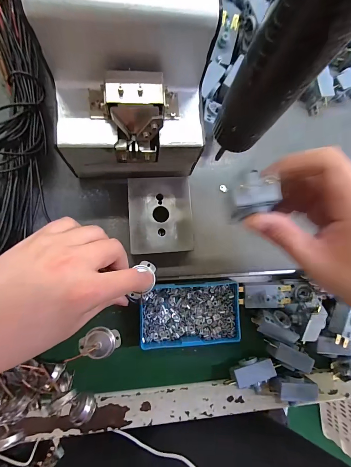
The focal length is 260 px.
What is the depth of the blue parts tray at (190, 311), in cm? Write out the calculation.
Opposite edges: (139, 318), (239, 312)
Real size ≈ 11.7 cm
Apparent size = √((239 − 139)² + (318 − 312)²) = 100 px
Depth = focal length × real size ÷ apparent size = 260 × 11.7 ÷ 100 = 30.4 cm
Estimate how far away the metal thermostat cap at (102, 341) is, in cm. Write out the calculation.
Opposite edges: (78, 343), (121, 343)
Real size ≈ 3.8 cm
Apparent size = 121 − 78 = 43 px
Depth = focal length × real size ÷ apparent size = 260 × 3.8 ÷ 43 = 23.0 cm
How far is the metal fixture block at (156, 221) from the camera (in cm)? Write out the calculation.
Opposite edges: (160, 177), (160, 253)
Real size ≈ 8.3 cm
Apparent size = 253 − 177 = 76 px
Depth = focal length × real size ÷ apparent size = 260 × 8.3 ÷ 76 = 28.4 cm
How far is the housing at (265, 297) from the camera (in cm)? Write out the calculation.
Opposite edges: (244, 296), (291, 295)
Real size ≈ 5.6 cm
Apparent size = √((291 − 244)² + (296 − 295)²) = 47 px
Depth = focal length × real size ÷ apparent size = 260 × 5.6 ÷ 47 = 31.0 cm
